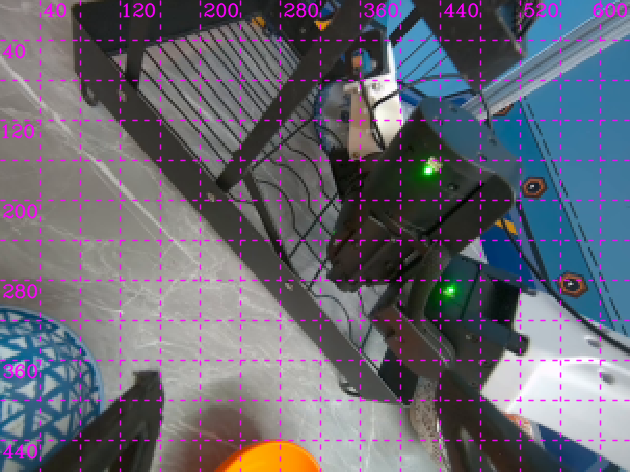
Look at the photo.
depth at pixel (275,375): 274 mm.
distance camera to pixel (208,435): 229 mm.
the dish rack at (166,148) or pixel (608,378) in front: Pixel (608,378).
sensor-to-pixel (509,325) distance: 173 mm.
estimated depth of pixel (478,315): 178 mm.
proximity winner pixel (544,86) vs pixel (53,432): Pixel (53,432).
